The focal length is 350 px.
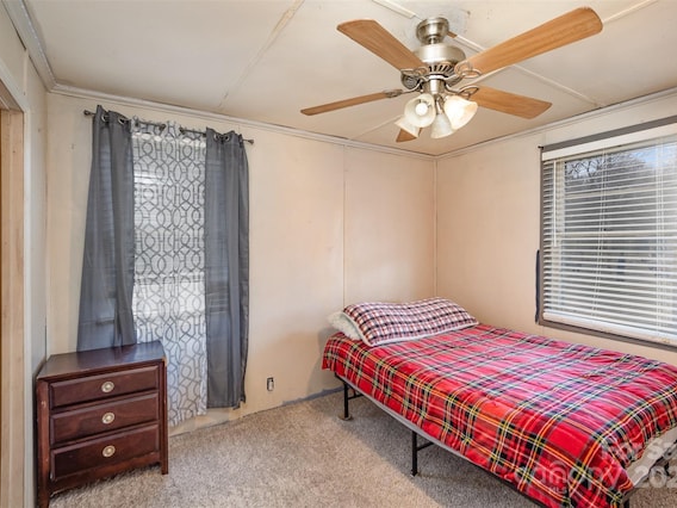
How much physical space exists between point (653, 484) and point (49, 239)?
394 centimetres

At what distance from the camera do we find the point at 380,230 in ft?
11.9

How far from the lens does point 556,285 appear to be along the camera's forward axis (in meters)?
2.89

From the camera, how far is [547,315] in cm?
293

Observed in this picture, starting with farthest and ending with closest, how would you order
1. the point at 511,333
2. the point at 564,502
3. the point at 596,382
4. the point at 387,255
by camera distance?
the point at 387,255 > the point at 511,333 > the point at 596,382 > the point at 564,502

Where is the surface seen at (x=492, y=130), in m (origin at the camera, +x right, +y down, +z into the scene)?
(1.36, -1.08, 3.06)

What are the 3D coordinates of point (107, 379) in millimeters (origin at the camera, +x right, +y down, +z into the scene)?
(-1319, 720, 2025)

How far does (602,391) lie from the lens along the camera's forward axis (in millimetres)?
1762

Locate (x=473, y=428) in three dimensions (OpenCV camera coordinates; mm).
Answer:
(658, 848, 1693)

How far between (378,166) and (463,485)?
2753 mm

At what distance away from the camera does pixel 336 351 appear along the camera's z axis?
2833 millimetres

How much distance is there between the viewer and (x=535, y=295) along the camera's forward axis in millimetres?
3017

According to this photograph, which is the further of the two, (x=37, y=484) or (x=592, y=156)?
(x=592, y=156)

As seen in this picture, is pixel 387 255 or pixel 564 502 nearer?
pixel 564 502

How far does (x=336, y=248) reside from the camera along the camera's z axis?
334 centimetres

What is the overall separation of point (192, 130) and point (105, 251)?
1.05 meters

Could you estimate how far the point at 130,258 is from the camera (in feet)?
7.81

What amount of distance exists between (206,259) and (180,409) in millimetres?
1108

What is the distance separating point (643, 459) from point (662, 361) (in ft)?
3.48

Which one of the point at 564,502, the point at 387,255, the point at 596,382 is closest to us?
the point at 564,502

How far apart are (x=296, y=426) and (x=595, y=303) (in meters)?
2.50

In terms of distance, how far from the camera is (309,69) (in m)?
2.02

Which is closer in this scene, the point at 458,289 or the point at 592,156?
the point at 592,156
